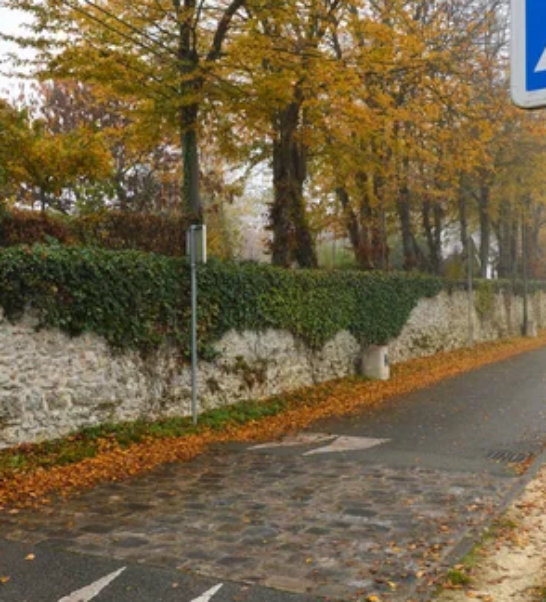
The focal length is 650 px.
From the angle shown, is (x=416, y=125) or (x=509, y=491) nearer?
(x=509, y=491)

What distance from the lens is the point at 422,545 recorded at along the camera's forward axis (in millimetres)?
5083

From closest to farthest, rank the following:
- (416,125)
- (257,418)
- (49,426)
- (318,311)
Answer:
1. (49,426)
2. (257,418)
3. (318,311)
4. (416,125)

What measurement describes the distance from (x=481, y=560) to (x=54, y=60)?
443 inches

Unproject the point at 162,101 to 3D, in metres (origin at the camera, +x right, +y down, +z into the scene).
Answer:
(-1.94, -3.58, 12.38)

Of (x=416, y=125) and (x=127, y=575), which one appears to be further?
(x=416, y=125)

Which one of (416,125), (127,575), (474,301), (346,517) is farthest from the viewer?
(474,301)

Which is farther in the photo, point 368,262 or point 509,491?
point 368,262

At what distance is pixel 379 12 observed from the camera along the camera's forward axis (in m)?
13.6

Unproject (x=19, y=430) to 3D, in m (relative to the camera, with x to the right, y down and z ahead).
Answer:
(-3.06, 1.60, 8.29)

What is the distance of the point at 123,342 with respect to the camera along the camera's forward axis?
9618mm

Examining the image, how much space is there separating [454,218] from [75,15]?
2083 centimetres

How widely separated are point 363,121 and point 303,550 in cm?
1088

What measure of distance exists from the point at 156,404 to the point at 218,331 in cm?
178

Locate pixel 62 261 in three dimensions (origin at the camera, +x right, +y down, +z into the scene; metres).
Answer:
(-2.67, -0.49, 8.82)

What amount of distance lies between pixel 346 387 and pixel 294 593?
9.99 m

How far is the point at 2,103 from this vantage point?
18926mm

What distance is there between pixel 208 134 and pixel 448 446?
9852 millimetres

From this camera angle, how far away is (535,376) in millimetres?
15308

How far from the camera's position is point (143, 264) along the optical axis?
9.97 m

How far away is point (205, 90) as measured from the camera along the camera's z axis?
12305 millimetres

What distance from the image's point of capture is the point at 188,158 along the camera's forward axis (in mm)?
13505

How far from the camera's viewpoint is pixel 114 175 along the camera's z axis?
23715 millimetres
